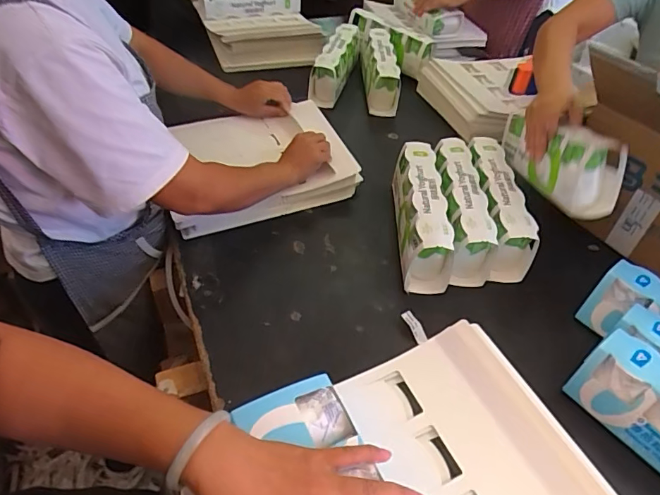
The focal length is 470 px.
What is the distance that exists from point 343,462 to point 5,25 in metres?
0.51

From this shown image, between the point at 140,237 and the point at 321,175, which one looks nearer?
the point at 140,237

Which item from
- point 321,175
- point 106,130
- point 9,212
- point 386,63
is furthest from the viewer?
point 386,63

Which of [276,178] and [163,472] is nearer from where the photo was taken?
[163,472]

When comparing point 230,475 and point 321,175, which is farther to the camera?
point 321,175

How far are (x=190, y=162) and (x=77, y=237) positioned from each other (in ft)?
0.65

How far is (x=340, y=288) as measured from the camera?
27.88 inches

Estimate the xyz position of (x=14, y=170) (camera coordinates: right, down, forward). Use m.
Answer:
(-0.385, -0.094, 0.575)

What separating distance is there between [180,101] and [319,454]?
783mm

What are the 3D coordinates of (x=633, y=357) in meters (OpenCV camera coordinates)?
(0.350, 0.126, 0.543)

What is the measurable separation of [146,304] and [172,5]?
1.14m

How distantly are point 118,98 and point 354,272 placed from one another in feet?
1.32

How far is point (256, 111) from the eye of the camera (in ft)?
3.12

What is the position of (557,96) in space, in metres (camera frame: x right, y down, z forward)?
(0.342, -0.227, 0.707)

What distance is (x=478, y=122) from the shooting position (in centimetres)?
98.1

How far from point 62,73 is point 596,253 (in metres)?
0.83

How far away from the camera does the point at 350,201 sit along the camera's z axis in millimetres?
861

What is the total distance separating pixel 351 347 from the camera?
0.66m

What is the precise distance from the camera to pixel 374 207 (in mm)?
859

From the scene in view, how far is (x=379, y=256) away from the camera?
77.1 centimetres

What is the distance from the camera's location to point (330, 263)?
75.0 cm

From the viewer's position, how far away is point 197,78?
35.89 inches

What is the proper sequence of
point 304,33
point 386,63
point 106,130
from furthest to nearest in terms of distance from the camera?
point 304,33 → point 386,63 → point 106,130
